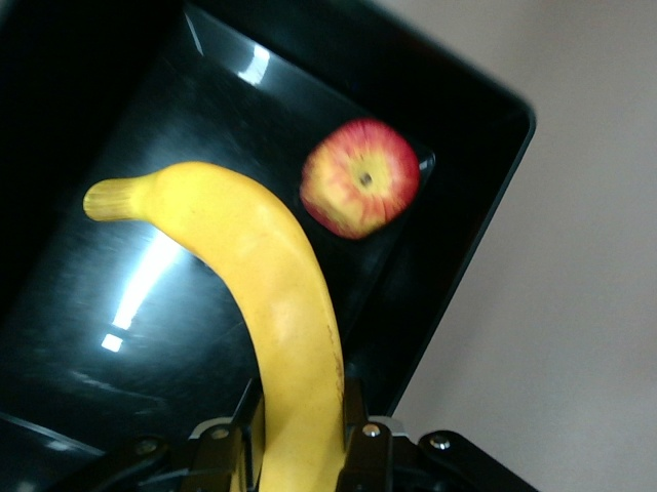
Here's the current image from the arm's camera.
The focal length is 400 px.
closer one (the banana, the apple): The banana
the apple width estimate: 72 mm
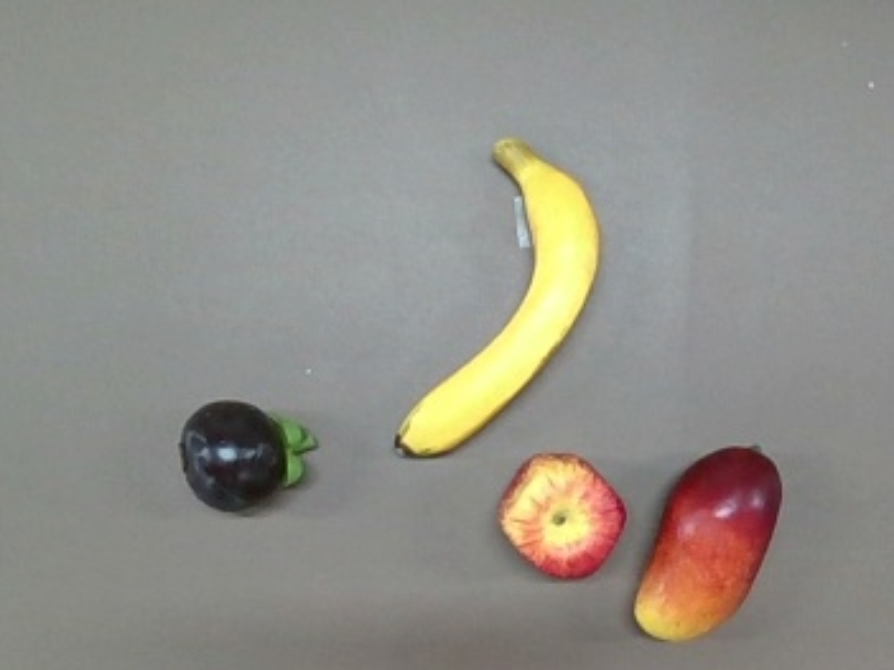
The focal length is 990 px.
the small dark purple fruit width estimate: 67 mm
